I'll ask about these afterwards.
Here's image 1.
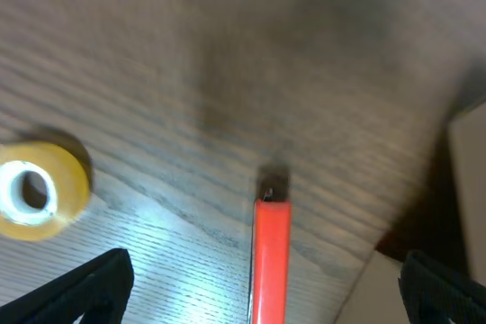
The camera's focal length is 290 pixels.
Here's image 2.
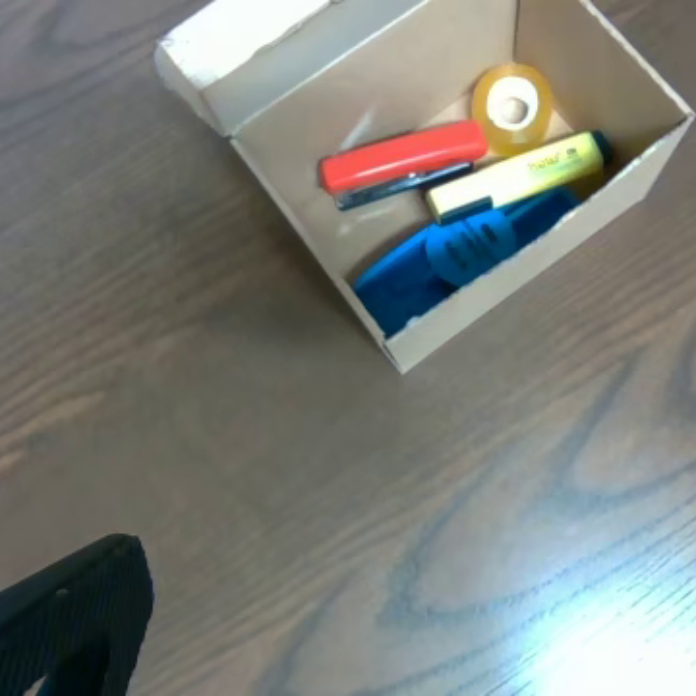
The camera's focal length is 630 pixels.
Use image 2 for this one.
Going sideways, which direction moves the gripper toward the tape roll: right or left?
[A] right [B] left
A
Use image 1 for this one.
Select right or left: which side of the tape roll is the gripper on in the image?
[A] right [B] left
A
